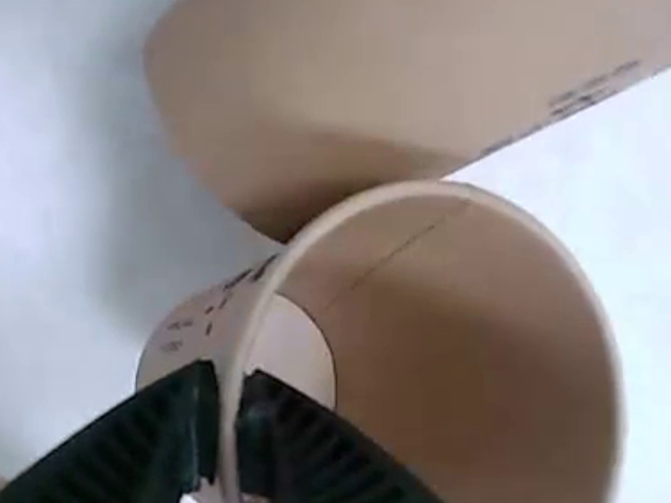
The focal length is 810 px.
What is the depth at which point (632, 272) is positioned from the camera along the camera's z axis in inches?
8.34

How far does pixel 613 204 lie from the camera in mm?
204

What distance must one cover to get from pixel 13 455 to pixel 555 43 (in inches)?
7.50

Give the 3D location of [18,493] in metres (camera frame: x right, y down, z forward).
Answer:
(-0.039, 0.030, 0.096)

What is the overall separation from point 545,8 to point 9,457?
19.4 cm

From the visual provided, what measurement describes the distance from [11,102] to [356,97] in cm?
9.6

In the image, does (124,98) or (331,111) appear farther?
(124,98)

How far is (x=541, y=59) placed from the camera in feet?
0.41

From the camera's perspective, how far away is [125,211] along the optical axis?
0.20 metres

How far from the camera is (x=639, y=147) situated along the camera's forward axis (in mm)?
198

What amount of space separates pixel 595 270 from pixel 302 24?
4.56 inches

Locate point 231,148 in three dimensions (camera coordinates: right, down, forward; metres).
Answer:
(-0.018, -0.018, 0.142)

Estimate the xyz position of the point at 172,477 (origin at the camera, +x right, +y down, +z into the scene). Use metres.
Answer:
(-0.023, 0.032, 0.111)

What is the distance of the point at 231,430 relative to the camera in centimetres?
12.4

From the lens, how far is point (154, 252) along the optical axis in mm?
204

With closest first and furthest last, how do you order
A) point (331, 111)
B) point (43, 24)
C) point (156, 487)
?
1. point (156, 487)
2. point (331, 111)
3. point (43, 24)

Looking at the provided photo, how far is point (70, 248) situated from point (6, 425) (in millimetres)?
63

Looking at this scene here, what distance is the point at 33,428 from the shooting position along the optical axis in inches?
8.93

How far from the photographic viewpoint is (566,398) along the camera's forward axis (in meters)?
0.17

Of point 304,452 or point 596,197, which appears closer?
point 304,452

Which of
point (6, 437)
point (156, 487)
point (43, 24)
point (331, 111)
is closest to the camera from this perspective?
point (156, 487)

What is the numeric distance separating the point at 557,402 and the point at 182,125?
0.09 m

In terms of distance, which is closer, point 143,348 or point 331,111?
point 331,111
